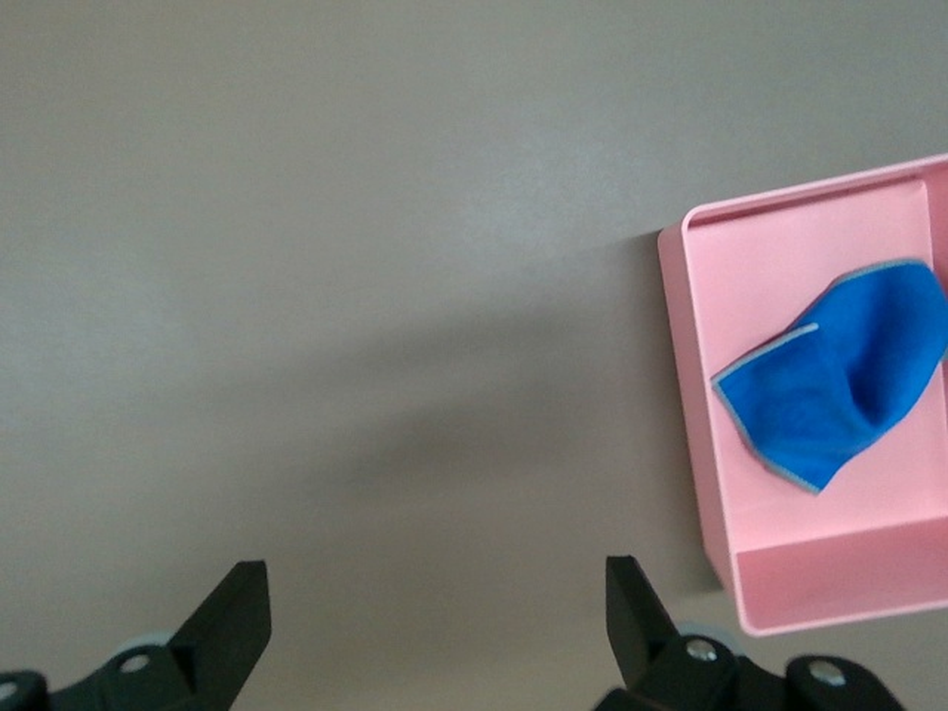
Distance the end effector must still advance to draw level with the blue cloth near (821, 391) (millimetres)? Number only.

294

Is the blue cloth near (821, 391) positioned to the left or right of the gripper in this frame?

right

